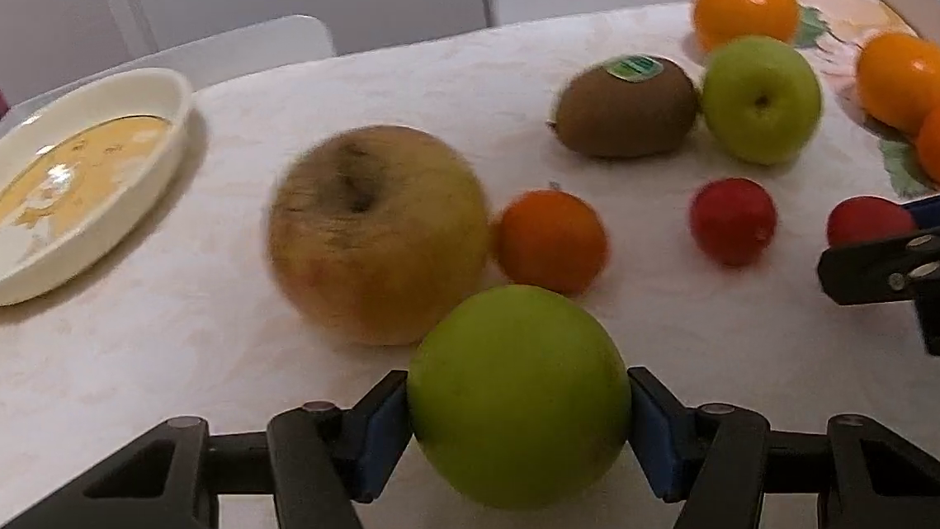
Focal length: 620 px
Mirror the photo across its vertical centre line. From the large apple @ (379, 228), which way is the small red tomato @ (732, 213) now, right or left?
left
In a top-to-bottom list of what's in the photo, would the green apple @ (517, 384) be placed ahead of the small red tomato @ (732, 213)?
no
